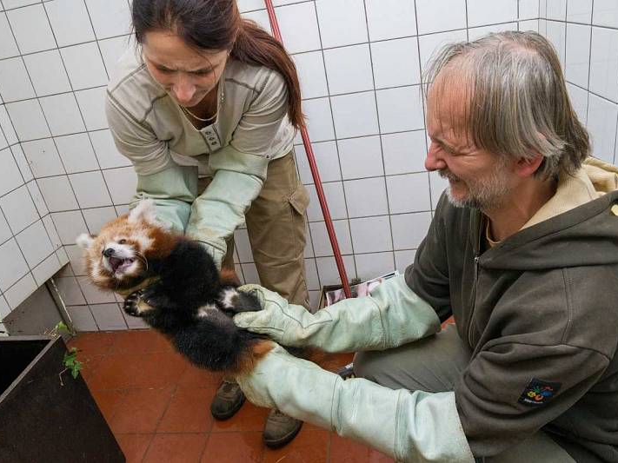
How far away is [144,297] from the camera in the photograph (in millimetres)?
1110

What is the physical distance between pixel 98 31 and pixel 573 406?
206cm

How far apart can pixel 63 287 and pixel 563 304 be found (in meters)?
2.45

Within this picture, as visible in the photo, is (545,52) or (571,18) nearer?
(545,52)

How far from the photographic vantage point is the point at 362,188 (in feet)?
6.90

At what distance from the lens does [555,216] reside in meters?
0.81

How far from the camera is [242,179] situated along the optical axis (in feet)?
4.87

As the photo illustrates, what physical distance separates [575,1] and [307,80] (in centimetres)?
97

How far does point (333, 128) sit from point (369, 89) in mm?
217

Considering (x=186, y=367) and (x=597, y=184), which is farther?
(x=186, y=367)

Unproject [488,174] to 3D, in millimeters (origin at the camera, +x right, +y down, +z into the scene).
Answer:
(327, -104, 849)

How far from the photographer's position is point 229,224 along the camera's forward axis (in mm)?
1405

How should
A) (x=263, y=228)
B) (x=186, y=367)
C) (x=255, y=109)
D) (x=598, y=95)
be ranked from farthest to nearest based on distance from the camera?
(x=186, y=367), (x=263, y=228), (x=255, y=109), (x=598, y=95)

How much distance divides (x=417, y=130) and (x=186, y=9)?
1.17m

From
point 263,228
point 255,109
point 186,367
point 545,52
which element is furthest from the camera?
point 186,367

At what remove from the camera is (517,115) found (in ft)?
2.52

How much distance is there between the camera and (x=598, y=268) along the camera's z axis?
79 cm

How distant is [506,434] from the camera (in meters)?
0.86

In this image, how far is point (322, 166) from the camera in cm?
207

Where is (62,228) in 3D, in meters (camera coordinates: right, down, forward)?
(-1.24, -0.01, 2.35)

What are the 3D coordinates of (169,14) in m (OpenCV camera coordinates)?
(-0.31, -0.48, 1.04)

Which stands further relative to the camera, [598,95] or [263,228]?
[263,228]

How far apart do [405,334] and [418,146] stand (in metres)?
1.01
